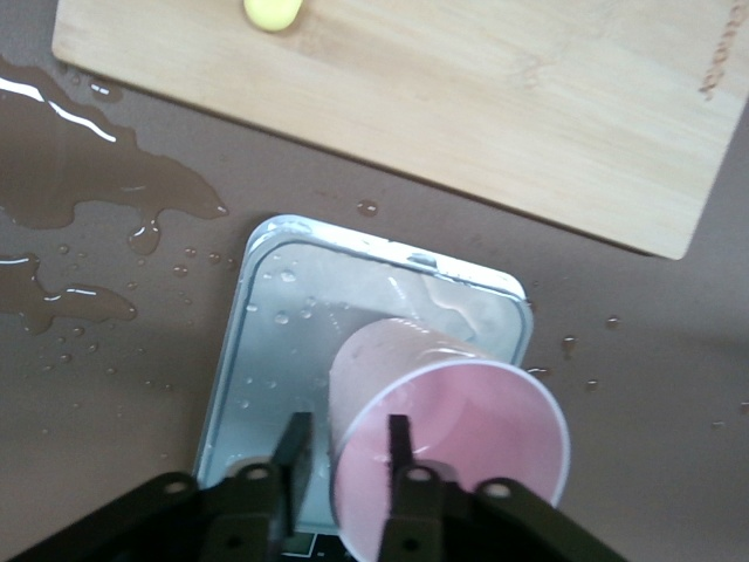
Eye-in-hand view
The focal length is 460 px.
[request] If the end effector should aim straight at the cup at column 485, row 420, what in-plane move is needed?
[reply] 56 mm to the right, 2 mm up
[request] What is the remaining forward travel for the fingers to reach the cup at column 485, row 420?
[reply] 29 mm
